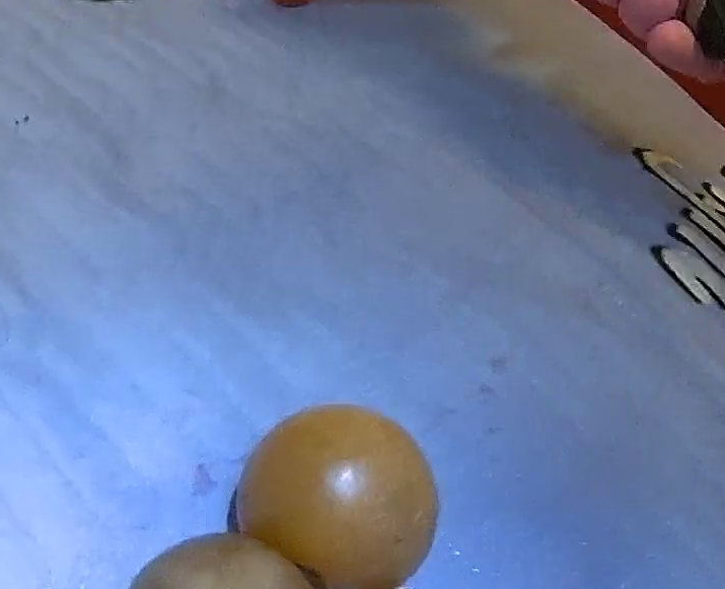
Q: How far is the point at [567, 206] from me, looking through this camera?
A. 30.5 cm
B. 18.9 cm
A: A. 30.5 cm
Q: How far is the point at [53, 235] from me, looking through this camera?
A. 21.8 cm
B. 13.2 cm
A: A. 21.8 cm
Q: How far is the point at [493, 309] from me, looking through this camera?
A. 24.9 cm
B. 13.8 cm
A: A. 24.9 cm
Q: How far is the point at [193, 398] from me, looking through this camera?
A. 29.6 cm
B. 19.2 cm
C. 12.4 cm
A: B. 19.2 cm
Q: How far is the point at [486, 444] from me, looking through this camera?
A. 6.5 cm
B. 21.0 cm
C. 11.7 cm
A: B. 21.0 cm
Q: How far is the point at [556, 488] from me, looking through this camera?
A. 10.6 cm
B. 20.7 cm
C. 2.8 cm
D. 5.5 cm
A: B. 20.7 cm
